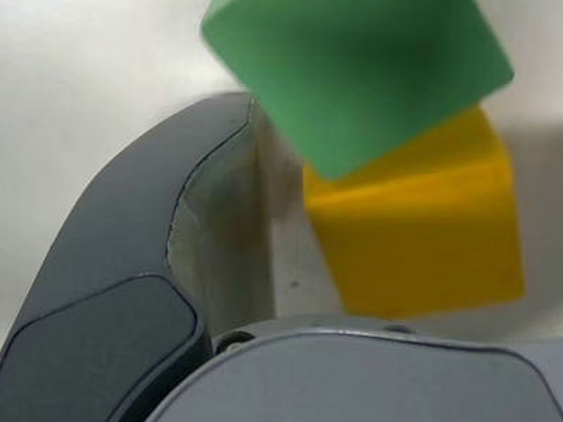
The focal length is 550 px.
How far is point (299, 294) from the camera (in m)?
0.18
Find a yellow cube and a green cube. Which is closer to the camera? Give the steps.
Yellow cube: pixel (415, 221), depth ≈ 11.0 cm
Green cube: pixel (351, 10), depth ≈ 8.7 cm
Compare the depths: 8.7 < 11.0
Answer: green cube
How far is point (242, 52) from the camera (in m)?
0.09
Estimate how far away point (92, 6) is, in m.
0.13
